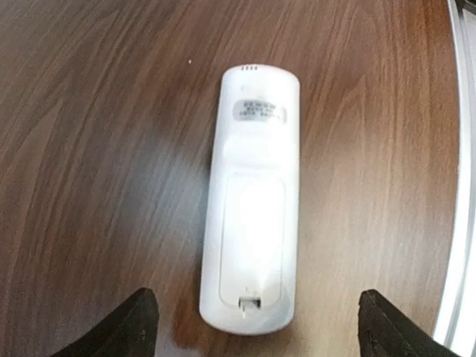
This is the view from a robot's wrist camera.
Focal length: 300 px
Prompt: Confirm or deny: the white remote control is wider than 3 inches. Reply YES or NO.
Response: NO

Prompt: Estimate the camera's range to the white remote control.
Response: Around 5.2 inches.

